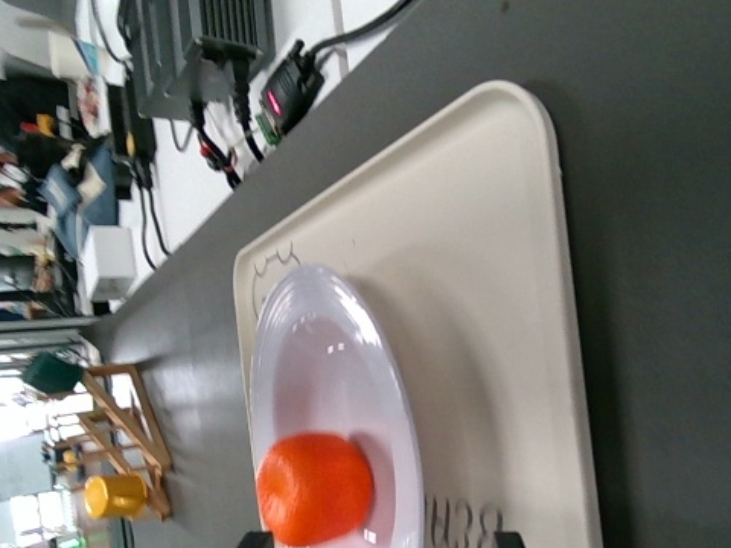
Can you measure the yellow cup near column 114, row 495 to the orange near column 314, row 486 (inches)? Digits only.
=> 28.9
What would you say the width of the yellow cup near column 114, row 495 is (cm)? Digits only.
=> 6.4
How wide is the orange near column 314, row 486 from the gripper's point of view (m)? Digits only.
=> 0.069
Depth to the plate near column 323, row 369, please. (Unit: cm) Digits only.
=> 40.8
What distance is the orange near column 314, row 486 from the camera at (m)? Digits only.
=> 0.334
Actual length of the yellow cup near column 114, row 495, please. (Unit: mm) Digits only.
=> 95
